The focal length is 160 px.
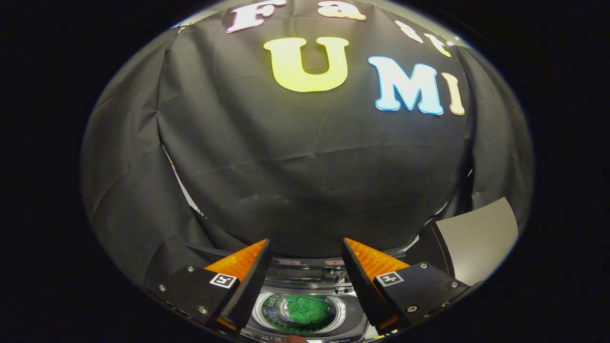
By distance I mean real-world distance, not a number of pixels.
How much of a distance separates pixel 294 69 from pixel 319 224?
32.01 inches

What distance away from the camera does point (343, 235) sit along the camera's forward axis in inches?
33.25

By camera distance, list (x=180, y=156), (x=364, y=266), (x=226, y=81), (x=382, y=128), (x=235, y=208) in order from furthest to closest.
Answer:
1. (x=235, y=208)
2. (x=382, y=128)
3. (x=180, y=156)
4. (x=226, y=81)
5. (x=364, y=266)

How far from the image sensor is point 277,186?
64.7 centimetres

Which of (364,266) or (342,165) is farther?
(342,165)

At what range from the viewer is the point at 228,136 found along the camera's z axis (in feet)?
1.636

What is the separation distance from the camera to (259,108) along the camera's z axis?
48.6cm

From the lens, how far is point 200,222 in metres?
0.569

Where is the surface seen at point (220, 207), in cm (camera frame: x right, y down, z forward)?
(-39.7, 15.3, 61.4)

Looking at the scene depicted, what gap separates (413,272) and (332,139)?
577mm

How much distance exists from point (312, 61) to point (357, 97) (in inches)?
9.34

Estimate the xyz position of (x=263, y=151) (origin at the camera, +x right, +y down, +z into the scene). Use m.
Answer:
(-0.171, -0.113, 0.565)

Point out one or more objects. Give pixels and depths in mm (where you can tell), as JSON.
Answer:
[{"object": "flat grey panel", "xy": [479, 238]}, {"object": "little square tag", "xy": [223, 280], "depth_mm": 61}, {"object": "washing machine", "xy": [350, 322]}, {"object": "clothes", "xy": [308, 311]}]

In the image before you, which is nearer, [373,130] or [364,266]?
[364,266]

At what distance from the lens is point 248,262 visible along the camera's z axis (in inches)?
3.90

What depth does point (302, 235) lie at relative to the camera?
31.61 inches

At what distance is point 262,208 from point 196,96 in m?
0.609

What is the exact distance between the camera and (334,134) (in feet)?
1.891
